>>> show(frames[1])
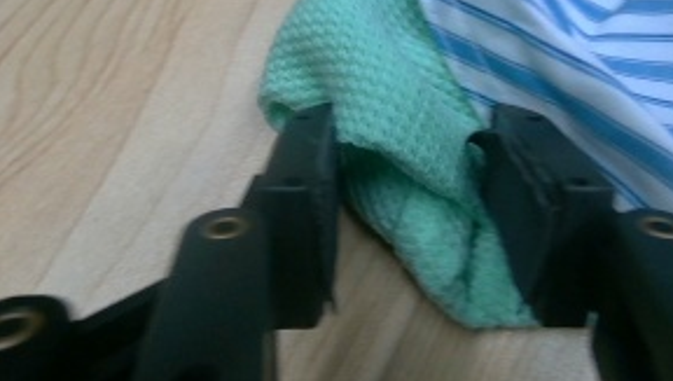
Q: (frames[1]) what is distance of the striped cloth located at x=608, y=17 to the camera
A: Estimated at 11.4 cm.
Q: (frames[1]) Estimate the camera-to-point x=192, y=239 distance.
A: Roughly 7.0 cm from the viewpoint.
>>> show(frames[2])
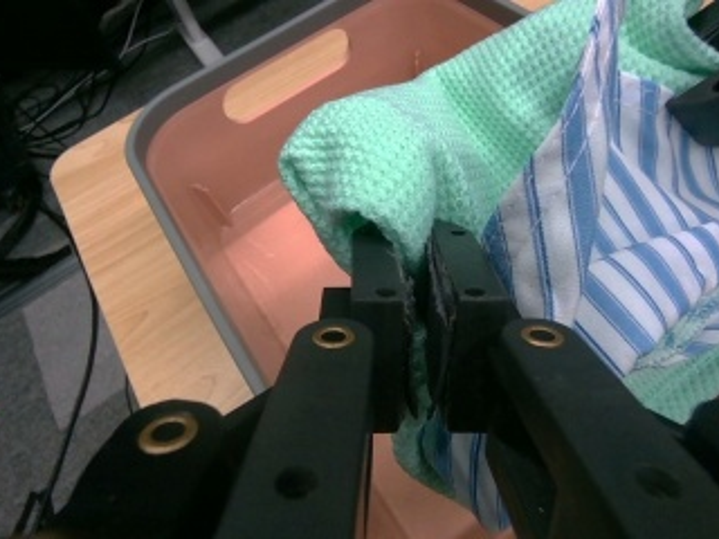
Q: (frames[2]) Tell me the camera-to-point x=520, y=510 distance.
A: Point x=520, y=510 sits about 6.9 cm away.
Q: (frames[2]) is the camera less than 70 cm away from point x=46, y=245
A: Nope
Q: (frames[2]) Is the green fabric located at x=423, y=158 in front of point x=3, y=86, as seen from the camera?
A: Yep
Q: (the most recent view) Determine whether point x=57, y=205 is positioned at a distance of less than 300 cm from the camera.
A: Yep
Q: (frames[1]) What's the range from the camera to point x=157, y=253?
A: About 10.8 cm from the camera.
